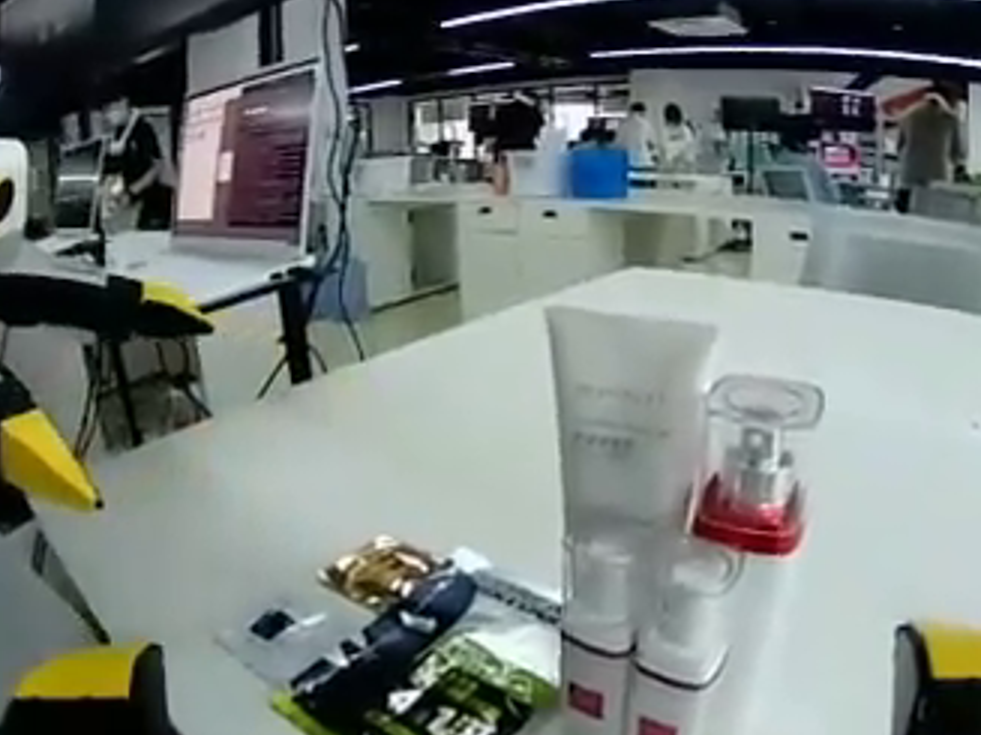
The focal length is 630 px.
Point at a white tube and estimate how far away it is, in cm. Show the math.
Position in the image: (628, 373)
Opposite edges: (559, 421), (700, 421)
Apparent span = 700 - 559 = 141 px
True span ≈ 4.9 cm
Depth = focal length · true span / apparent span = 630 · 4.9 / 141 = 21.9 cm
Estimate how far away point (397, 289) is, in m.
3.952
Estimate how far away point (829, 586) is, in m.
0.333
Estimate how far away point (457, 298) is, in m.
4.038
